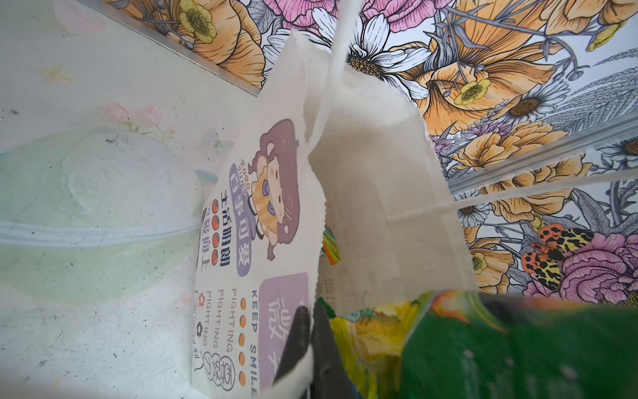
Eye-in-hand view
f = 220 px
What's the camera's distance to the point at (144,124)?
Depth: 12.3 in.
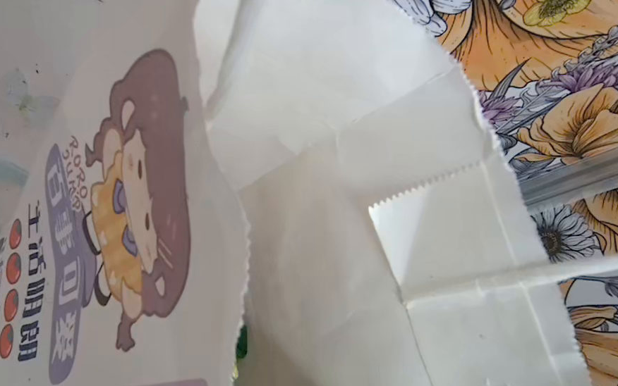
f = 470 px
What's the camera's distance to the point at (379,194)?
Depth: 8.4 in.
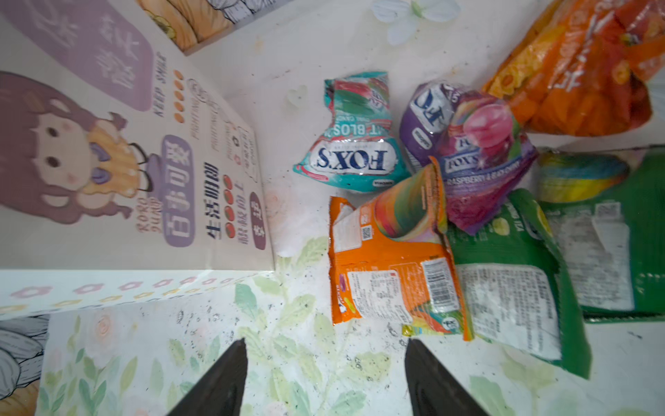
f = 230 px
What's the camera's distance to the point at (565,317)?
Depth: 5.7 in.
